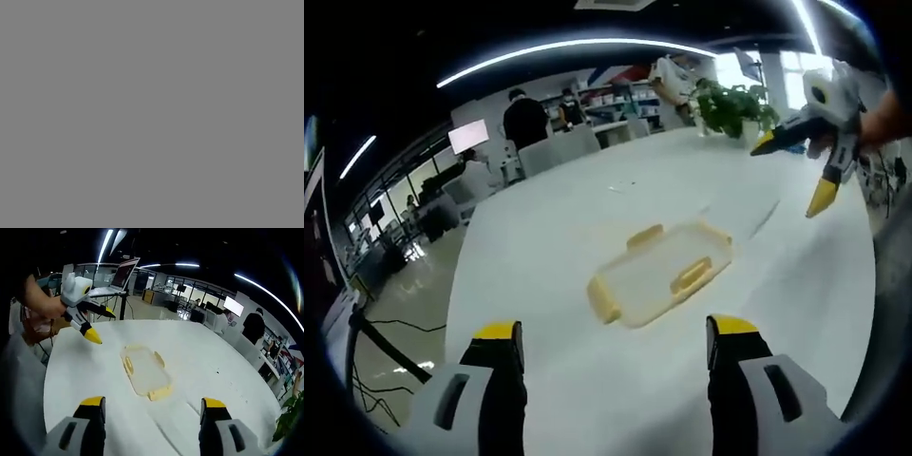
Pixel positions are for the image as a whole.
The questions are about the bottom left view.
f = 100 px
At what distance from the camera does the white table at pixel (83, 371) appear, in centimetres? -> ~22.3cm
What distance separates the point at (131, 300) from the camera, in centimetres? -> ~492.9cm
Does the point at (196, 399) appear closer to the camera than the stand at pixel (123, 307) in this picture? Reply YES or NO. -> YES
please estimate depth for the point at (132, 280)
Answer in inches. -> ~209.1in
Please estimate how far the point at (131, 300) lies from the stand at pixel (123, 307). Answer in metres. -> ~4.644m
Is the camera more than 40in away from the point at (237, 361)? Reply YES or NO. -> NO
